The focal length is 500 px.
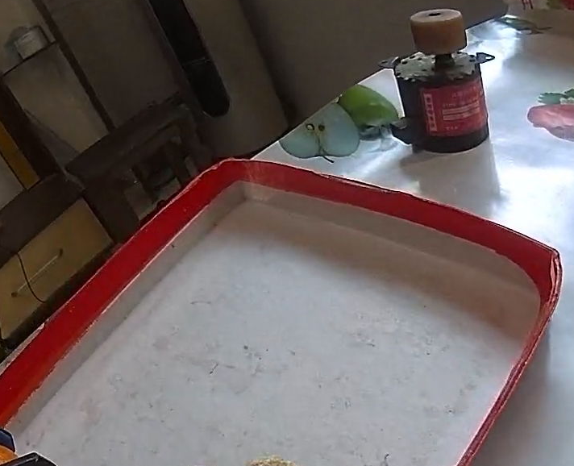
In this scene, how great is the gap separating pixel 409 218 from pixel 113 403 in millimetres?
172

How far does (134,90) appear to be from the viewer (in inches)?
76.63

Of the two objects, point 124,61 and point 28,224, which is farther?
point 124,61

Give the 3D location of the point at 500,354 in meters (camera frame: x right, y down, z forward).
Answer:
(0.088, 0.046, 0.187)

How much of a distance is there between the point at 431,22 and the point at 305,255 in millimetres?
164

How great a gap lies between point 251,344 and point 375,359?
5.9 cm

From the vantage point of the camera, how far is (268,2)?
6.154ft

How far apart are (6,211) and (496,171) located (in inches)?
77.04

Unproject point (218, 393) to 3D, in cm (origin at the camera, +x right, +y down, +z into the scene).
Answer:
(-3.1, 7.1, 21.1)

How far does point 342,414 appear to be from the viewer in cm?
18.6

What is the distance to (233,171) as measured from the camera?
304mm

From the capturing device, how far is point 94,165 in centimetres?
144.5

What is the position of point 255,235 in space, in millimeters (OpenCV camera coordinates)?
(-18, 2, 288)

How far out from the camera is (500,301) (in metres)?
0.206

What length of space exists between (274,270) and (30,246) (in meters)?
1.531

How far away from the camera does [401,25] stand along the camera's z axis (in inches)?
61.14

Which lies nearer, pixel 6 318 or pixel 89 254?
pixel 6 318

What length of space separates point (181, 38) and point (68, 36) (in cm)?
44.0

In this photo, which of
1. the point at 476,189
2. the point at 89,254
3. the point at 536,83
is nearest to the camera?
the point at 476,189

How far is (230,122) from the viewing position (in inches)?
77.88

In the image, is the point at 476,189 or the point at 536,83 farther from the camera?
the point at 536,83

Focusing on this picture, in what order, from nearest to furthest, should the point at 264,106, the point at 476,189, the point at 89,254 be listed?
the point at 476,189 → the point at 89,254 → the point at 264,106

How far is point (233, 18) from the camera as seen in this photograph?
182.8 centimetres
